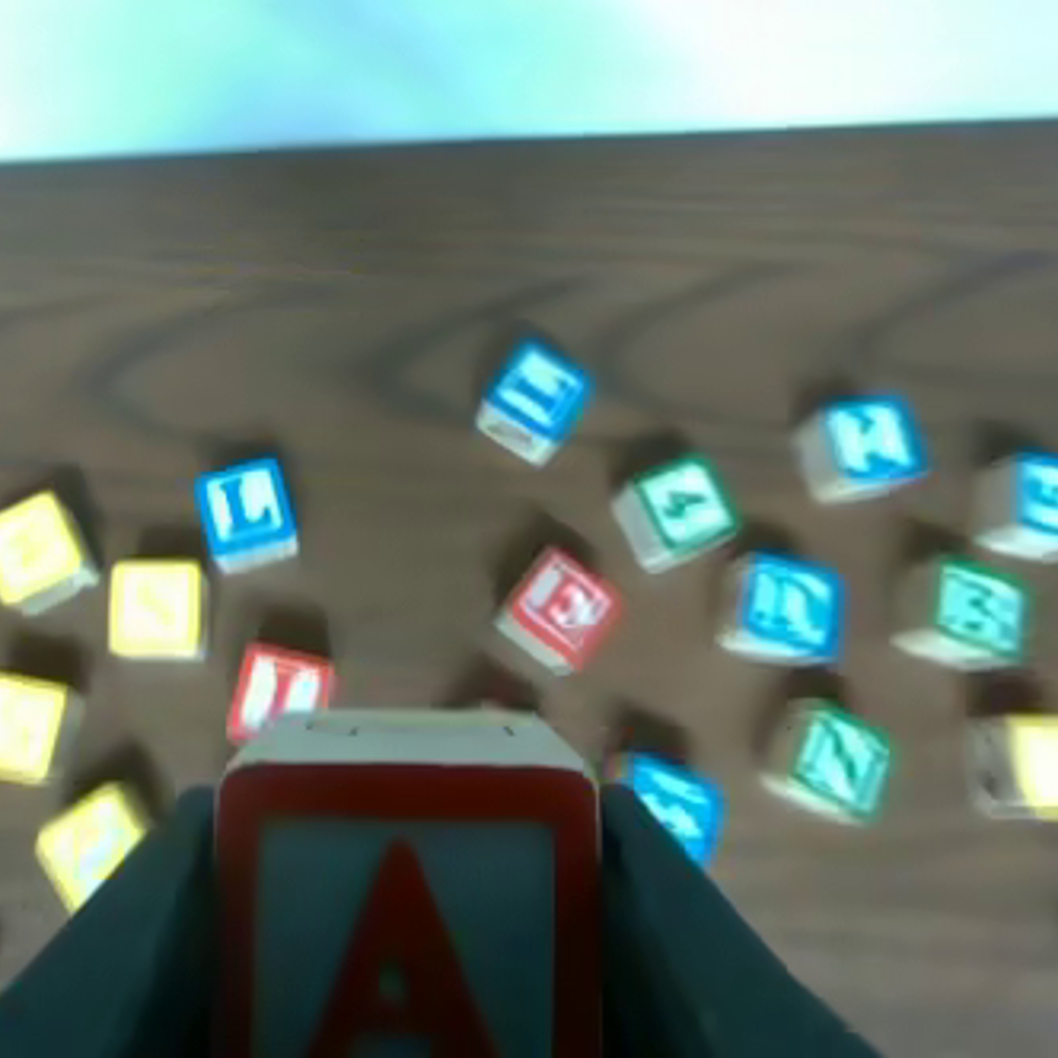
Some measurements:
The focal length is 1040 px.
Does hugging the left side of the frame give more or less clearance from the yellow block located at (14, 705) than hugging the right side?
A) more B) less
B)
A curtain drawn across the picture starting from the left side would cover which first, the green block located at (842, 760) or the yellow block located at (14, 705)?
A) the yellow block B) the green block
A)
